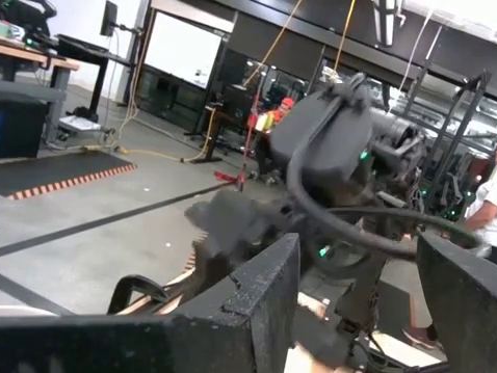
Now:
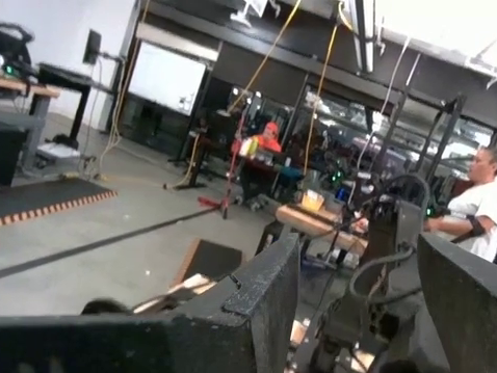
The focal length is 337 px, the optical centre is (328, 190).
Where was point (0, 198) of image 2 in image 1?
[28, 170]
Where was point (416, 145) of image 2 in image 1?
[432, 122]
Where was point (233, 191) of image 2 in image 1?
[248, 166]
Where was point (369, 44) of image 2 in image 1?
[390, 16]
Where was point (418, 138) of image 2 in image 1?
[435, 115]
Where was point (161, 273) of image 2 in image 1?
[181, 246]
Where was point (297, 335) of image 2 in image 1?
[318, 312]
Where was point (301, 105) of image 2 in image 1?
[316, 79]
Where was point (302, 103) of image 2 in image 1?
[318, 77]
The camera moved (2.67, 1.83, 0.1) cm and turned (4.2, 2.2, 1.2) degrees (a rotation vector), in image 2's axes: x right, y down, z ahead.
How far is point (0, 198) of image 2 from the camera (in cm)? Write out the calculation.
Same point in image 1: (28, 170)
Lens distortion: too large to triangulate
Depth by eye ≈ 249.9 cm
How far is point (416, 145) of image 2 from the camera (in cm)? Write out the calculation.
Same point in image 1: (432, 122)
Lens distortion: small
Without the rotation = (432, 122) rotated by (-4.2, -2.2, -1.2) degrees = (416, 146)
Shift in y = 146 - 145 = 1 px, too small to triangulate
Depth by eye ≈ 504.5 cm
